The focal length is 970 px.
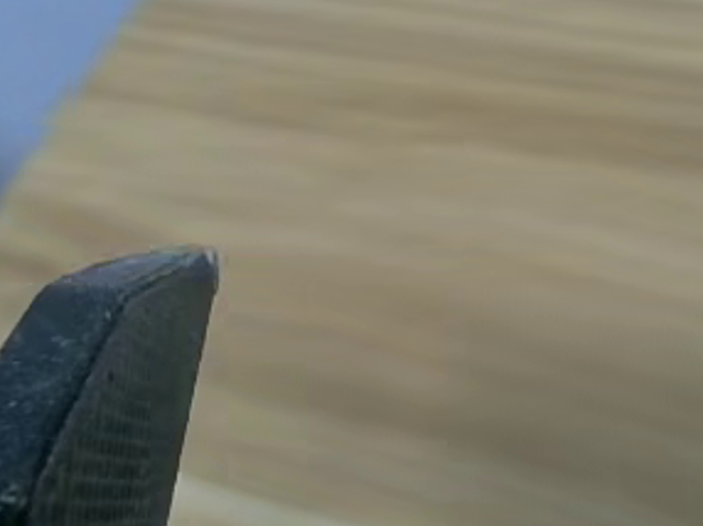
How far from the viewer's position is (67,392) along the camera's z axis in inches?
2.82

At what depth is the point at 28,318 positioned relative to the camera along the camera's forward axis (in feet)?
0.273

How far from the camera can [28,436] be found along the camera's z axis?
2.68 inches

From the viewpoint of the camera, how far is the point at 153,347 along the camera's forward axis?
0.286ft

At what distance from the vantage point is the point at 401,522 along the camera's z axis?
18.1cm

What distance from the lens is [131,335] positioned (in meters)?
0.081

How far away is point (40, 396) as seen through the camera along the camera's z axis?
0.235 ft
